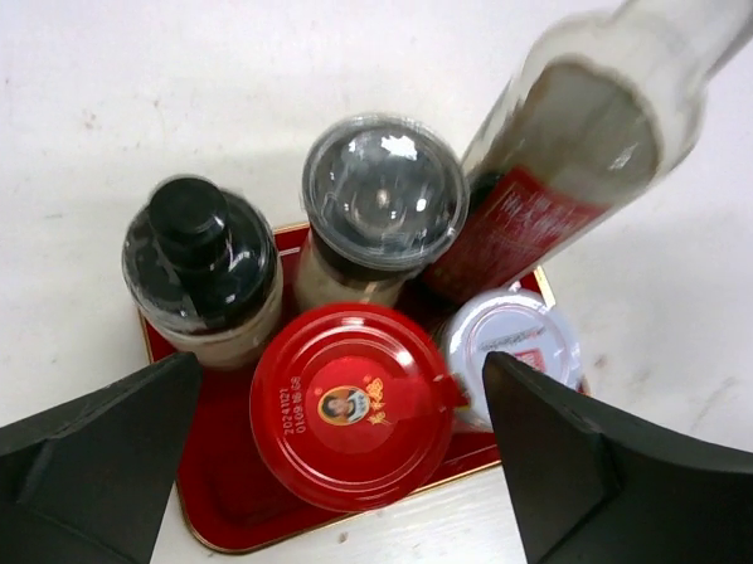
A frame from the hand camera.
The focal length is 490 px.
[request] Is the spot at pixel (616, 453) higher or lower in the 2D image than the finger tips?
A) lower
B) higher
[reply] A
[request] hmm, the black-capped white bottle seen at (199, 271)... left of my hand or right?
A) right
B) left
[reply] B
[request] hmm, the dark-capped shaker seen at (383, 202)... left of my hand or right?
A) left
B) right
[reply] B
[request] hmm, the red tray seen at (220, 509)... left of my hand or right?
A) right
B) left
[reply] B
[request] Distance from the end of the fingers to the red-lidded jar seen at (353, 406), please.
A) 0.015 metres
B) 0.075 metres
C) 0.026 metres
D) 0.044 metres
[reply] A
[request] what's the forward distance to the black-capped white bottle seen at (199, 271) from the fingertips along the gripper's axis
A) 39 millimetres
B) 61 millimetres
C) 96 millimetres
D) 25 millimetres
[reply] A
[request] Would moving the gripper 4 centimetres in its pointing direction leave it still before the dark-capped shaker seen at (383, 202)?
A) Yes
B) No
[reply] A
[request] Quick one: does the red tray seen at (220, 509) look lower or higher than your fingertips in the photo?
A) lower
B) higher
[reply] A
